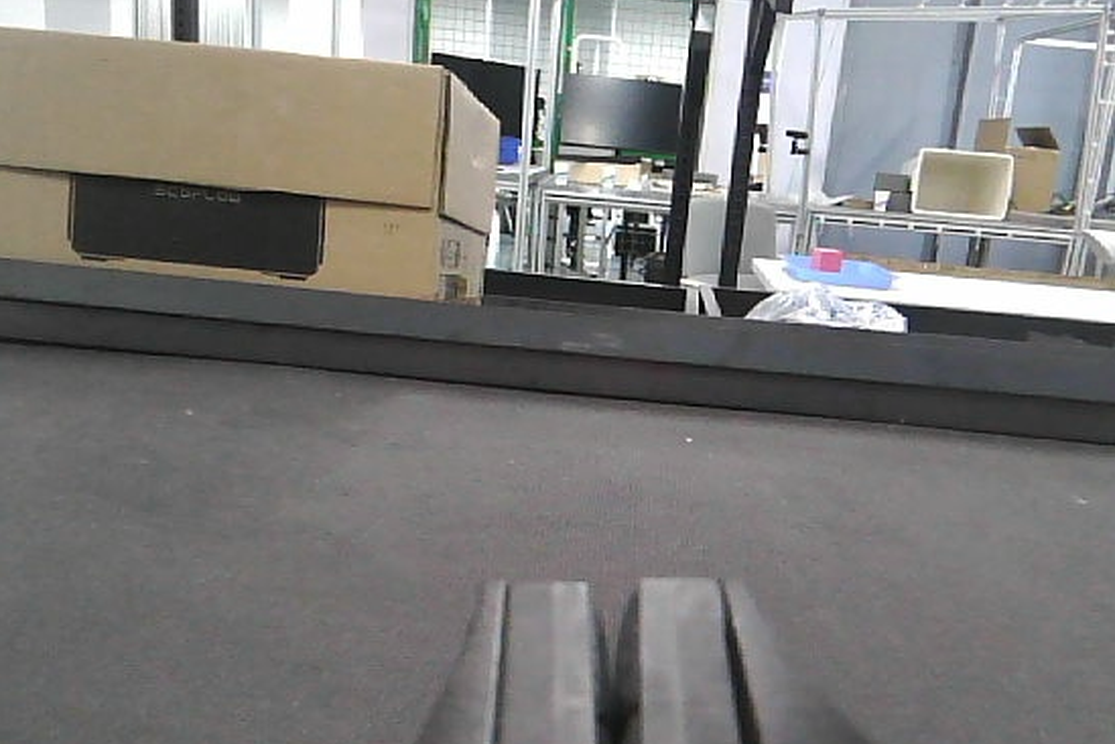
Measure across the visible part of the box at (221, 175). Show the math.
True span ≈ 21.0 cm
Edges: (212, 278), (234, 49)
Span in the image = √((234 - 212)² + (278 - 49)²) = 230 px
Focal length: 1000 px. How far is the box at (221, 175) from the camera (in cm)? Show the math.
Depth = focal length × true span / span in the image = 1000 × 21.0 / 230 = 91.3 cm
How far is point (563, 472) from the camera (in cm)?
72.8
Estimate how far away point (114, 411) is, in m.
0.781
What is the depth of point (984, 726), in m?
0.450
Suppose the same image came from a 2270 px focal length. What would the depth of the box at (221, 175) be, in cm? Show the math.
Depth = focal length × true span / span in the image = 2270 × 21.0 / 230 = 207.3 cm
